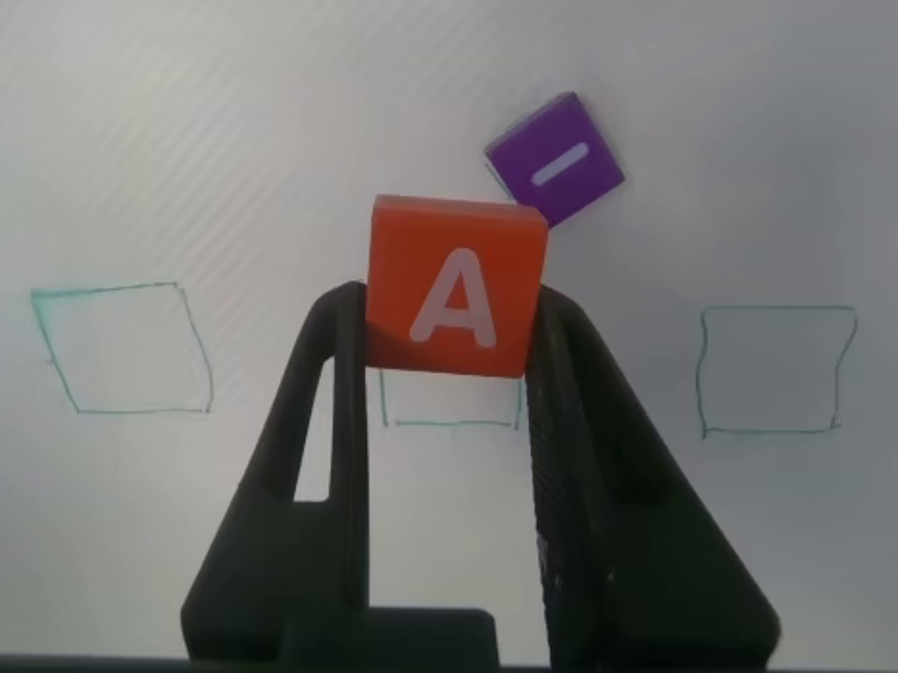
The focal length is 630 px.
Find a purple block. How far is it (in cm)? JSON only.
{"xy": [550, 160], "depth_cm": 17.8}
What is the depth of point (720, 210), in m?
0.196
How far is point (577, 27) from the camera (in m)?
0.180
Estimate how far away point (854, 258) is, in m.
0.198
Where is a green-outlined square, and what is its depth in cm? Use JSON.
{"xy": [74, 295], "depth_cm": 22.0}
